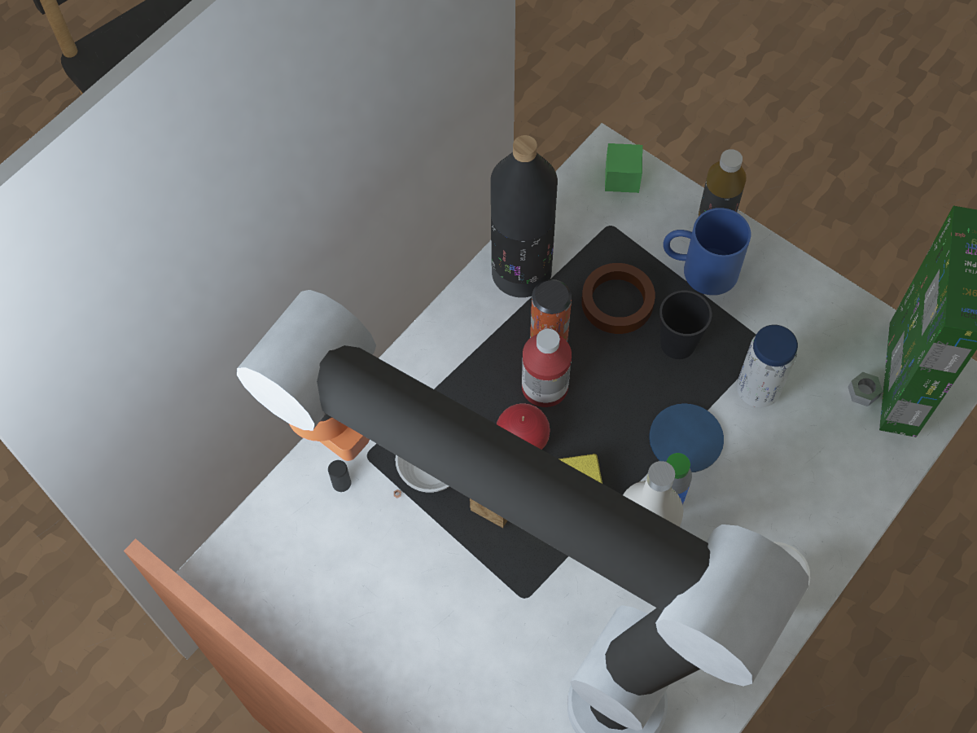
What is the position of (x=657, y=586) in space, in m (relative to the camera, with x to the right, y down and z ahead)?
(0.144, 0.188, 1.146)

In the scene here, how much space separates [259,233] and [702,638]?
0.934 meters

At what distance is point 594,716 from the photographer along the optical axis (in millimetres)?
1641

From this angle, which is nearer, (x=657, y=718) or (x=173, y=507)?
(x=657, y=718)

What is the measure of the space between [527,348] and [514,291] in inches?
6.57

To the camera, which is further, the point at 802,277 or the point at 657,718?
the point at 802,277

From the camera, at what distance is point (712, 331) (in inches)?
75.41

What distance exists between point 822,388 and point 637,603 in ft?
1.346

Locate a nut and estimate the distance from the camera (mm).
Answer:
(866, 381), 1867 mm

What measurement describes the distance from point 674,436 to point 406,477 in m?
0.370

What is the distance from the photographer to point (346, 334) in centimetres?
128.1

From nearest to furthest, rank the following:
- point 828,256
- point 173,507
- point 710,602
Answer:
1. point 710,602
2. point 173,507
3. point 828,256

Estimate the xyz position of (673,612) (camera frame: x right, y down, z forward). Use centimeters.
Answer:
(15.5, 20.6, 112.6)

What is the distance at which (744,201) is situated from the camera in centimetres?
296.9

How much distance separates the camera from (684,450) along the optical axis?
1829 millimetres

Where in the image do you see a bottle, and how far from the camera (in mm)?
[724,183], 1893 mm

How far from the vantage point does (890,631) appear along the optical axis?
253.6cm

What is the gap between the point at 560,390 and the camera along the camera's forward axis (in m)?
1.832

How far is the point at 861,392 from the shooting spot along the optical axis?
1.849 metres
